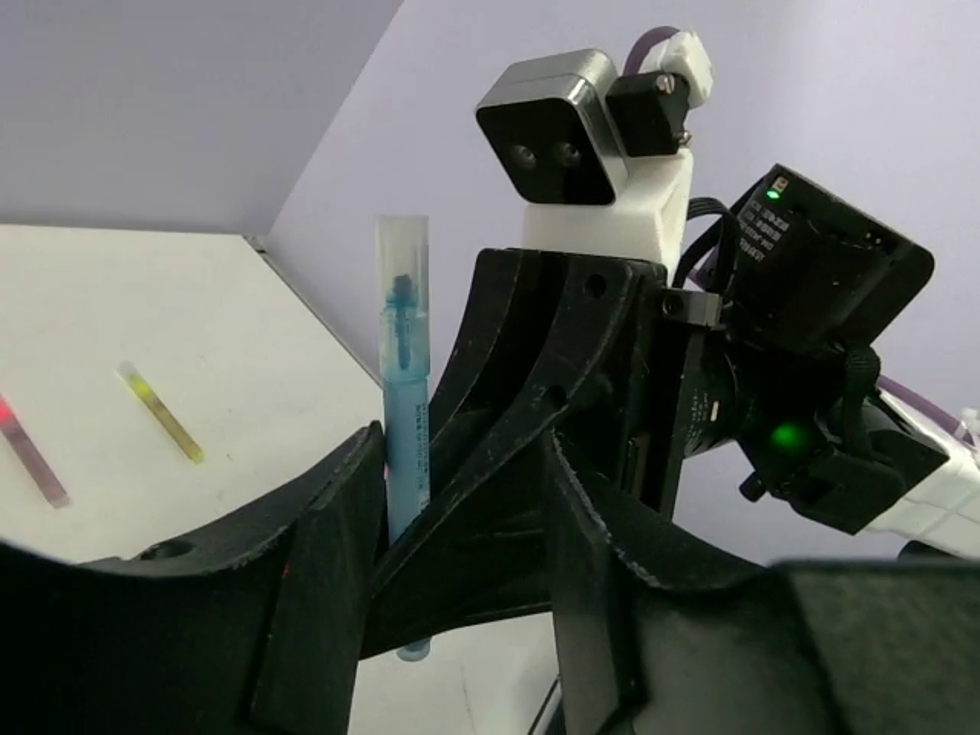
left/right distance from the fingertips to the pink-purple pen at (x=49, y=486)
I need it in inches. Roughly 12.4 inches to the left for the pink-purple pen at (x=49, y=486).
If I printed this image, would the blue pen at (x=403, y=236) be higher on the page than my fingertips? Yes.
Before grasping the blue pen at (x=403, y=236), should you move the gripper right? no
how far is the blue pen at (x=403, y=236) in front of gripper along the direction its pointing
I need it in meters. Approx. 0.028 meters.
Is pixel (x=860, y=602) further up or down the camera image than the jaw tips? Pixel (x=860, y=602) is further down in the camera image.
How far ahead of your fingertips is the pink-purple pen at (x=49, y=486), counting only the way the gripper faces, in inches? 4.9 inches from the fingertips.
